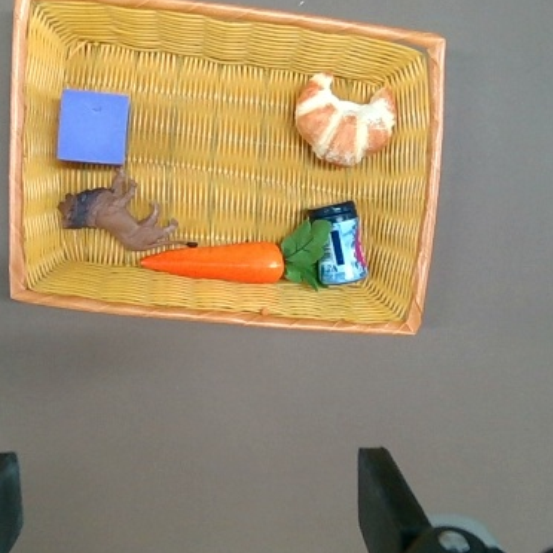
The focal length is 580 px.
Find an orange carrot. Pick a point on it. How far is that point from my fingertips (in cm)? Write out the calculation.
Where the fingertips would meet: pixel (191, 458), depth ≈ 16.4 cm
Orange carrot: pixel (250, 262), depth ≈ 57.0 cm
Forward = object depth - fingertip depth = 57.0 - 16.4 = 40.6 cm
Right of the fingertips ≈ 3.2 cm
Down from the fingertips ≈ -4.7 cm
Straight-line distance = √(forward² + right² + down²) = √(40.6² + 3.2² + (-4.7)²) = 41.0 cm
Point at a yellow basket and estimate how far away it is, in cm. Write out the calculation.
Location: (214, 75)
Edges: (11, 141), (437, 184)
Size in the image = √((437 - 11)² + (184 - 141)²) = 428 px
Actual size ≈ 39.6 cm
Depth = focal length × actual size / size in the image = 580 × 39.6 / 428 = 53.7 cm
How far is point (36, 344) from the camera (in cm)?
59.2
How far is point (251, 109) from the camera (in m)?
0.59
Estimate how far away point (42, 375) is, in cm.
59.5
